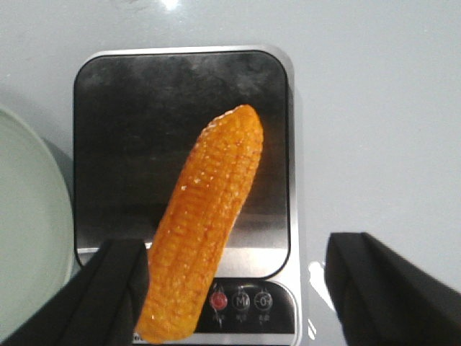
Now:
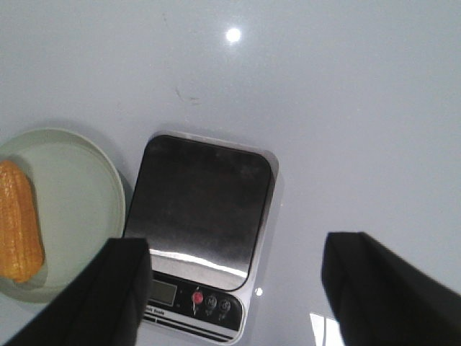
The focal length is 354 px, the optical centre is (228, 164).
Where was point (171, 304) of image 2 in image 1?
hidden
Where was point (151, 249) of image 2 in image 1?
hidden
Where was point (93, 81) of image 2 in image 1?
out of view
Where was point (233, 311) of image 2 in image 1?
[278, 306]
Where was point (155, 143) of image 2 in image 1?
[88, 73]
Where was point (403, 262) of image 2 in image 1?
on the gripper
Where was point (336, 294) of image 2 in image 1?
on the gripper
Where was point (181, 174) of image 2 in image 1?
[144, 114]
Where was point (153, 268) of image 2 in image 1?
hidden
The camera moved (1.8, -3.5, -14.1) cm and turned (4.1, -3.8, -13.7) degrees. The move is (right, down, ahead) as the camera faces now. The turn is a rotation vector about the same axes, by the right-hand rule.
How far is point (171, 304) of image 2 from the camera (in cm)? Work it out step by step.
Match in image 1: hidden, so can't triangulate
Depth ≈ 36.8 cm
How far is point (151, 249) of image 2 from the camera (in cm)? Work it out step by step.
Match in image 1: hidden, so can't triangulate
Depth ≈ 36.3 cm
